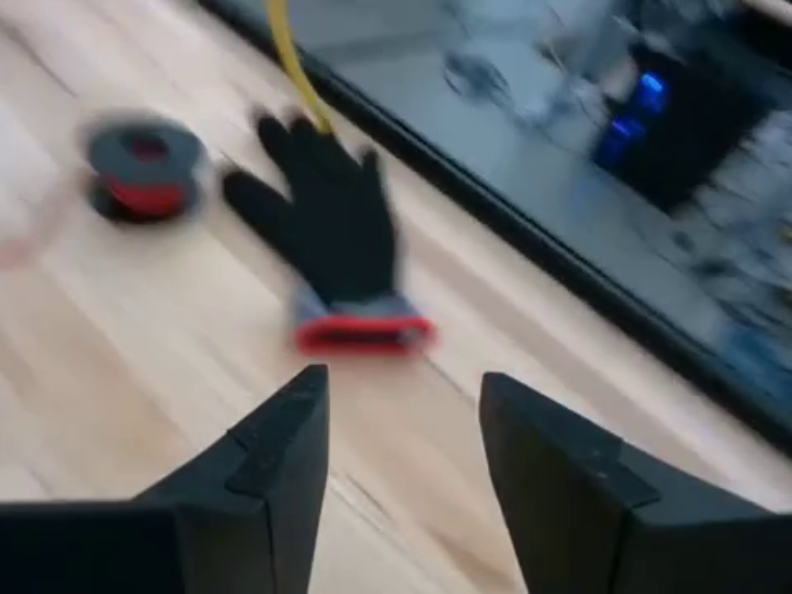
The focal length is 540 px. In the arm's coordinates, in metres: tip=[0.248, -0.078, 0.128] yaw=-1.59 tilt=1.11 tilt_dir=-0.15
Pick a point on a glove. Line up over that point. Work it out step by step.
Glove: at (330, 223)
Where the gripper would land: (298, 579)
Offset right in the image ≈ 0.003 m
Offset up in the image ≈ 0.203 m
Image right, in the arm's axes = (cos(yaw), sin(yaw)) = (cos(-1.59), sin(-1.59)) = (-0.019, -1.000)
Image up, in the arm's axes = (-sin(yaw), cos(yaw)) = (1.000, -0.019)
Move = offset right × image right + offset up × image up = 0.003 × (-0.019, -1.000) + 0.203 × (1.000, -0.019) = (0.203, -0.007) m
Goal = tip + move = (0.248, -0.078) + (0.203, -0.007) = (0.451, -0.085) m
Distance to move = √(0.203² + (-0.007)²) = 0.203 m
Lined up before the move (within 0.02 m)? 0.203 ≥ 0.02, so no
